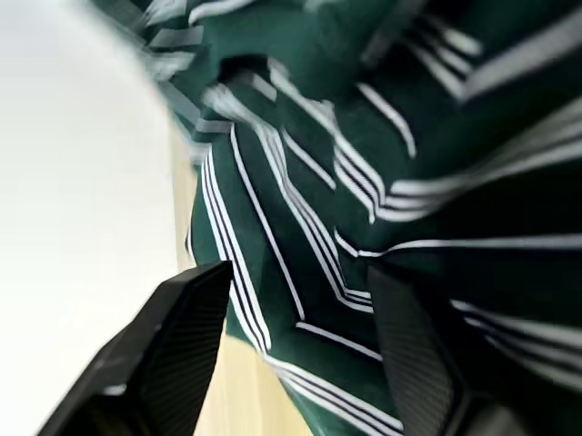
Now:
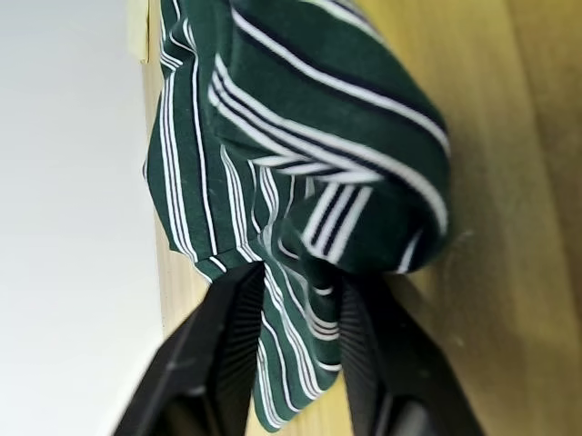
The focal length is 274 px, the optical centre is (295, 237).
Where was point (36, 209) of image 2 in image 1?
[79, 229]
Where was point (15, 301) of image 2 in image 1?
[53, 317]
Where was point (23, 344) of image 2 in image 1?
[58, 361]
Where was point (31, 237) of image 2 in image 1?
[73, 256]
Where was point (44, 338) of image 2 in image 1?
[78, 355]
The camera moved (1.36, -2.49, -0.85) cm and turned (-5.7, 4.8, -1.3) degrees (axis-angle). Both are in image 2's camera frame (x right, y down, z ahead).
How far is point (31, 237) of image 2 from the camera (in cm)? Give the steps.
Match in image 1: (73, 256)
Lens distortion: small
Corrected for the turn = (73, 256) rotated by (5.7, -4.8, 1.3) degrees = (32, 223)
Parallax in y = 223 − 237 = -14 px
Pixels from centre = 223 − 237 = -14 px
Depth = (focal length × move down − pixels from centre × move ahead) ÷ parallax = (274 × (-2.49) − (-14) × (-0.85)) ÷ (-14) = (-682.26 − 11.9) ÷ (-14) = -694.16 ÷ (-14) = 49.6 cm
